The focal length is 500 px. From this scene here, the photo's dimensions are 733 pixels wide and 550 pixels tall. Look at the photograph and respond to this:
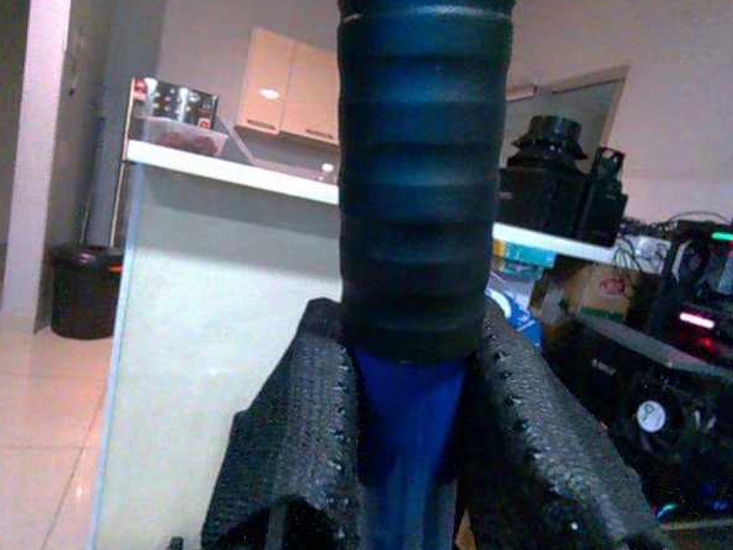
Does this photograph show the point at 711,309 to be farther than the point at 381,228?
Yes

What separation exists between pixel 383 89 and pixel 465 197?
0.018 meters

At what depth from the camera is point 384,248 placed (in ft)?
0.221

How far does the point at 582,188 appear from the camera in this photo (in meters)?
1.188

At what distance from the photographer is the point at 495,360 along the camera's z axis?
0.072 metres

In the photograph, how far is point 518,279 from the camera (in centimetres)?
114.2

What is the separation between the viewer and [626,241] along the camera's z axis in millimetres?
1301

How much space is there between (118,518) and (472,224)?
1.354m

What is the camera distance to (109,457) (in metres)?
1.106

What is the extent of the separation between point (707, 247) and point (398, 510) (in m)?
1.321

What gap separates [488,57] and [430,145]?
0.047 feet

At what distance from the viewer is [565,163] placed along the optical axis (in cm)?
117.2

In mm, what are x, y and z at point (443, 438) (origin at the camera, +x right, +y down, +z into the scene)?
(12, 25, 74)

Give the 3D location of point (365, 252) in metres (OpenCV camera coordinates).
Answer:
(0.000, -0.003, 0.069)

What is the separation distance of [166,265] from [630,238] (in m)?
1.169

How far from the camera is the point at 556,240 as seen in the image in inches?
44.11

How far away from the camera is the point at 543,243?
3.596 ft

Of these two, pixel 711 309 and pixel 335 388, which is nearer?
pixel 335 388

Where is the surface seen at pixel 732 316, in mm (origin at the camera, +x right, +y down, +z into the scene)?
(802, 90, 1080)

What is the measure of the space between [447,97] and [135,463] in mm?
1277
